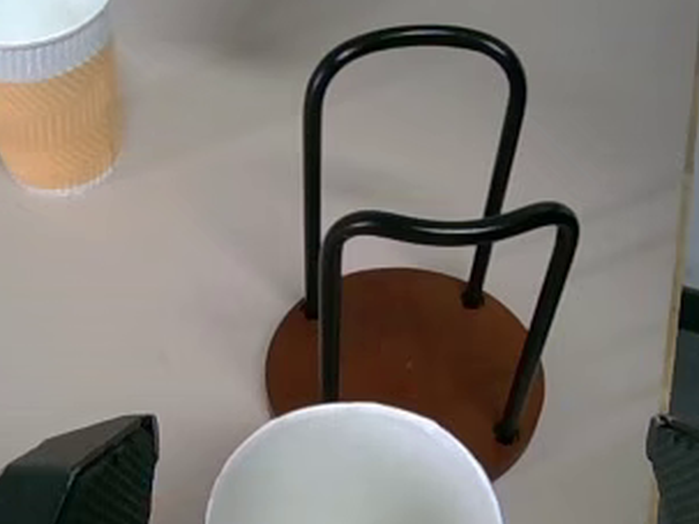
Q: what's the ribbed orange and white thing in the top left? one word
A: Cup
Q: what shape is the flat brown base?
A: It's a round disc.
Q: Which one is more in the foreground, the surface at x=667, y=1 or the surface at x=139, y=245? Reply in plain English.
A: Comparing the surface at x=667, y=1 and the surface at x=139, y=245, the smaller distance from the camera belongs to the surface at x=139, y=245.
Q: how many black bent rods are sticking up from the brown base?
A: Two
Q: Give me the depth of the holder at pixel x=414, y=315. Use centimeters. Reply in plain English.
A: The distance from the camera to the holder at pixel x=414, y=315 is 36 centimeters.
